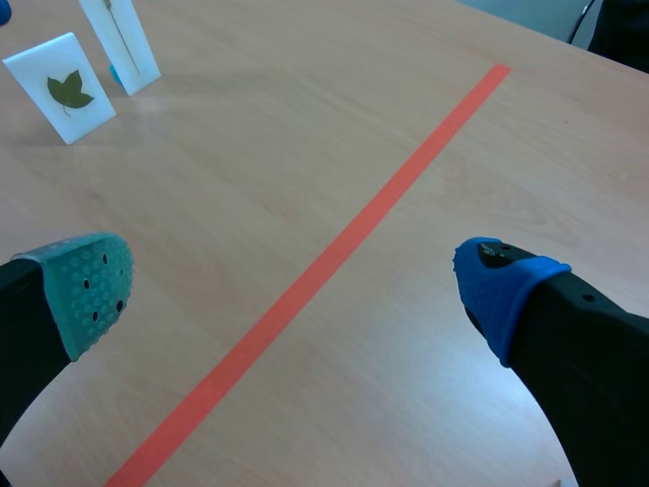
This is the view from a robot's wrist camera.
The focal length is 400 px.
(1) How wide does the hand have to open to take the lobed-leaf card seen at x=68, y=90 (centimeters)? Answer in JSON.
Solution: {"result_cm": 6.0}
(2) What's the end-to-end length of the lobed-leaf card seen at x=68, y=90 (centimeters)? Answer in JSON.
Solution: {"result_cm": 9.3}
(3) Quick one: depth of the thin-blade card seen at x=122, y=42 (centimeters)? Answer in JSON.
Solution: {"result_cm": 40.0}
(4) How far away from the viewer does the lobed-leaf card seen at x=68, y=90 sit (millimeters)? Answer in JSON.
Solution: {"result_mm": 373}
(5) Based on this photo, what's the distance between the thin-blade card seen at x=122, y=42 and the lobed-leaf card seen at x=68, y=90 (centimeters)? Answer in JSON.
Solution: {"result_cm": 7.5}
